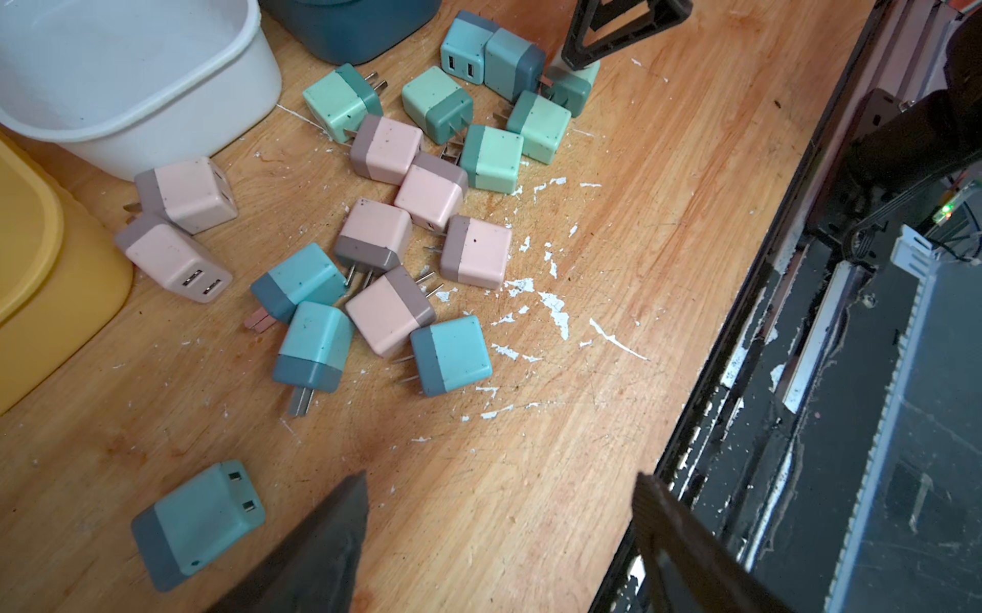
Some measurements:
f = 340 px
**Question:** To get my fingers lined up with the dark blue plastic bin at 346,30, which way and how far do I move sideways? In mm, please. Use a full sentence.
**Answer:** The left/right gap between the gripper fingers and the dark blue plastic bin at 346,30 measures 117mm to the left.

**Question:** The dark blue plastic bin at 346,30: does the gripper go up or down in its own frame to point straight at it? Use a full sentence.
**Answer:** To aim directly at the dark blue plastic bin at 346,30, the end effector must shift, in its own frame, up.

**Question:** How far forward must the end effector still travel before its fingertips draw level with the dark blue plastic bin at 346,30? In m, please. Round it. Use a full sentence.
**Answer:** The forward offset of the dark blue plastic bin at 346,30 from the gripper's fingertips along the tool axis is 0.26m.

